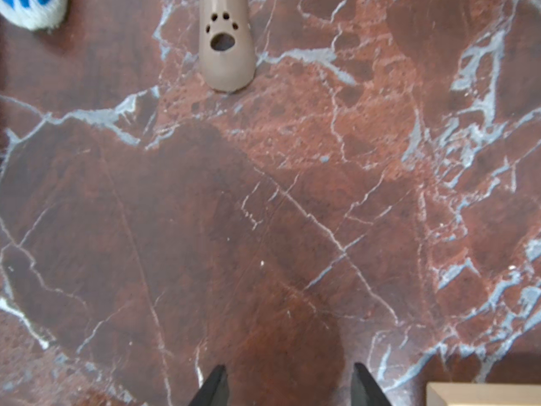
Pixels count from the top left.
Q: What's the distance to point x=101, y=15 from the camera position, in centimetres? A rough figure will do. Say it as you would aloud.
A: twelve centimetres
Q: Guess how far point x=498, y=253 is from the lens. Report lengths in centimetres. A rough figure will do. Say it as you would aloud.
A: ten centimetres
Q: Point x=193, y=65 is how far from the camera, in centimetres? A rough figure will do. Say it as you would aloud.
A: twelve centimetres
Q: Find the distance between point x=470, y=112 and the camera. Report lengths in centimetres. A rough figure will do. Say it as you would aloud.
A: eleven centimetres
